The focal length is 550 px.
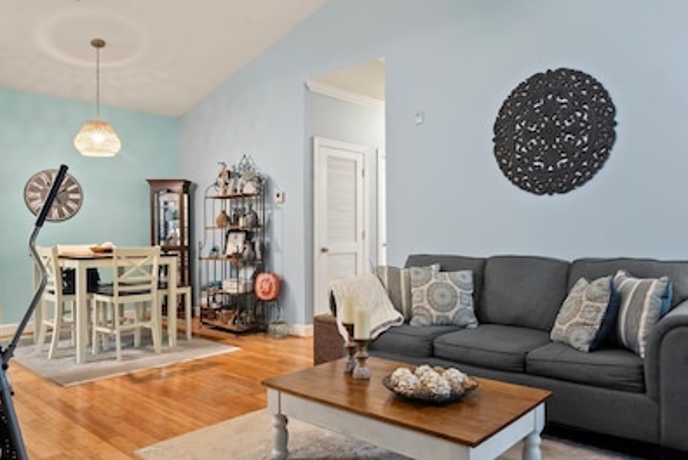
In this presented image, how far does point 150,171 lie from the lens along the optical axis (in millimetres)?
7193

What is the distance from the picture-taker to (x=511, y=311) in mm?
3527

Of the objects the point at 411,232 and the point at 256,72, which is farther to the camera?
the point at 256,72

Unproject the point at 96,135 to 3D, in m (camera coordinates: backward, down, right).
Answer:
(-5.11, -0.85, -2.21)

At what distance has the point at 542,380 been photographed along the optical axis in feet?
9.08

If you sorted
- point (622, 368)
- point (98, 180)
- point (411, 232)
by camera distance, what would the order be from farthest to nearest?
point (98, 180)
point (411, 232)
point (622, 368)

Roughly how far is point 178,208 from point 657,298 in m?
5.60

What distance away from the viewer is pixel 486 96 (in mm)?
4084

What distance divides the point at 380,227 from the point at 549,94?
3124 millimetres

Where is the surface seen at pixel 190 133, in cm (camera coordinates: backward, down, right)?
(-717, -124, -194)

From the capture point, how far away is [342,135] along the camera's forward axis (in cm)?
592

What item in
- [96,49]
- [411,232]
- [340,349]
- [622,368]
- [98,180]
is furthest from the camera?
[98,180]

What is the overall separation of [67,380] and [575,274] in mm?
3613

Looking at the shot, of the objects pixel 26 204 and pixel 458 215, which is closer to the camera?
pixel 458 215

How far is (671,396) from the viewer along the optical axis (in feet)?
7.63

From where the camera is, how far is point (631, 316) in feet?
8.87

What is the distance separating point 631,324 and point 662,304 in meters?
0.18

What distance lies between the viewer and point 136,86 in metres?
6.36

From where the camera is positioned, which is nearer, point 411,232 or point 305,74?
point 411,232

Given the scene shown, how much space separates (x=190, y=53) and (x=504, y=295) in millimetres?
4125

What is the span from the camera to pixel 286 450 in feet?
8.54

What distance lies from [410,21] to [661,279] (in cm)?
294

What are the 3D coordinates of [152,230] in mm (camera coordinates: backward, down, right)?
(-7071, 12, -2383)
